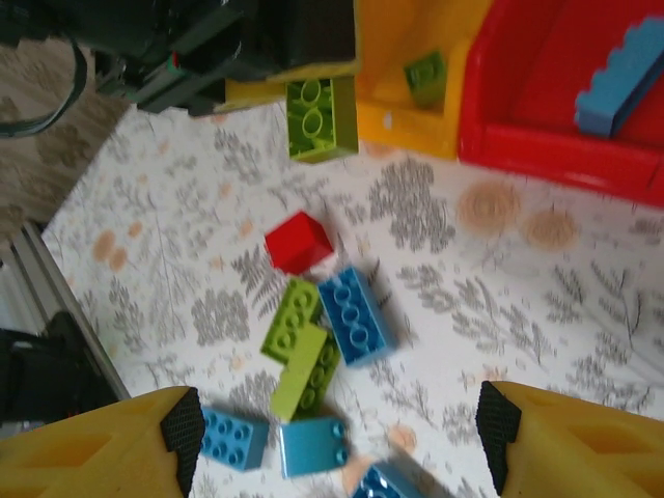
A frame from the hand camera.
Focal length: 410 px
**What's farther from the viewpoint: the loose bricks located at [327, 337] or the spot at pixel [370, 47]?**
the spot at pixel [370, 47]

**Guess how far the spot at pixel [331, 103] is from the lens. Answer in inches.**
7.5in

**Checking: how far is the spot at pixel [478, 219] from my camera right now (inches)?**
10.9in

